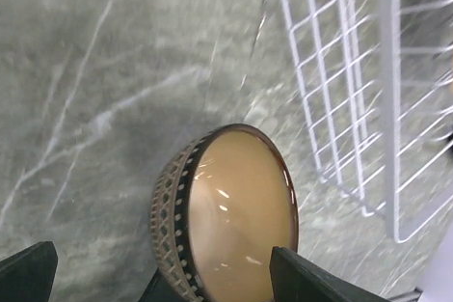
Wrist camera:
Operator: Could you estimate how far the tan bowl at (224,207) is from the fingertips of the gripper? [cm] Number only.
Robot: 10.5
